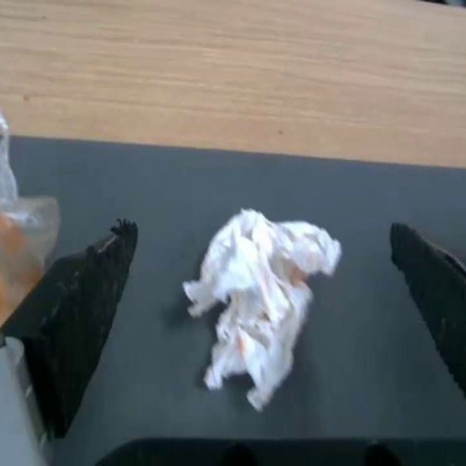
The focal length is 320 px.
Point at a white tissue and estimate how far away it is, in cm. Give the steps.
Position in the image: (258, 263)
Opposite edges: (199, 279), (301, 324)
Apparent size = √((301 - 199)² + (324 - 279)²) = 111 px
Physical size ≈ 5.2 cm
Distance = focal length × physical size / apparent size = 320 × 5.2 / 111 = 15.0 cm
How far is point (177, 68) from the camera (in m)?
0.274
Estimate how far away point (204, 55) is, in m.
0.290
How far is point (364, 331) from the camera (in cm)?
18.5
